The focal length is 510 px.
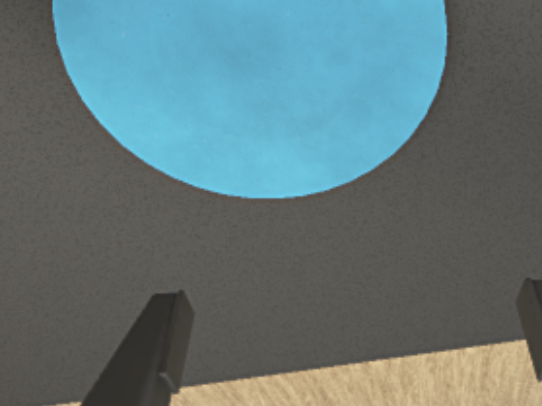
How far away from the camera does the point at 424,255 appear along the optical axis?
548 millimetres

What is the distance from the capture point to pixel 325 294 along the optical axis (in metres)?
0.607

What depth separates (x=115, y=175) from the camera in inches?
18.76

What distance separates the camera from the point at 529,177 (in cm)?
45.8

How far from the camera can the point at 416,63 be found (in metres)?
0.364

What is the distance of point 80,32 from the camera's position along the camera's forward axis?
363mm

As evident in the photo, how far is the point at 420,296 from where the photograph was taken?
60.7 cm

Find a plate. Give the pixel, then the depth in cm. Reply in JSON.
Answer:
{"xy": [249, 18], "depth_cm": 35.9}

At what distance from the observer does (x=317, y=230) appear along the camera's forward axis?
52.2 centimetres
